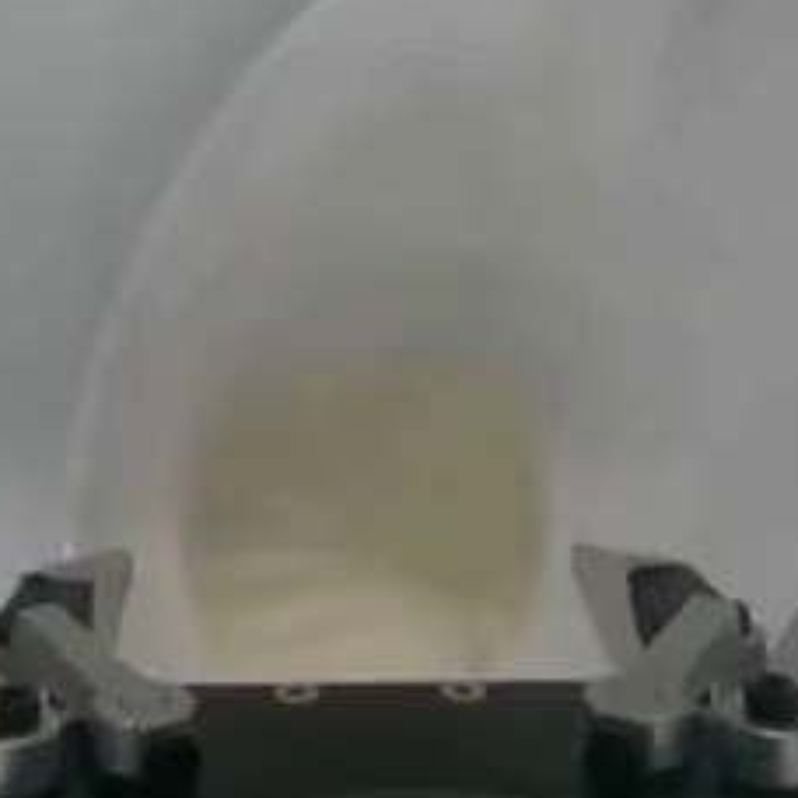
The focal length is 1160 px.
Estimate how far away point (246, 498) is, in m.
0.253
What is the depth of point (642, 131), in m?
0.260
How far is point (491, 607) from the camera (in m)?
0.264
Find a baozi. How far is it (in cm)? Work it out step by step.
Position in the image: (355, 484)
Endpoints: (183, 518), (547, 518)
Size in the image = 547 - 183 = 364 px
Physical size ≈ 8.3 cm
Depth = focal length × physical size / size in the image = 1160 × 8.3 / 364 = 26.5 cm
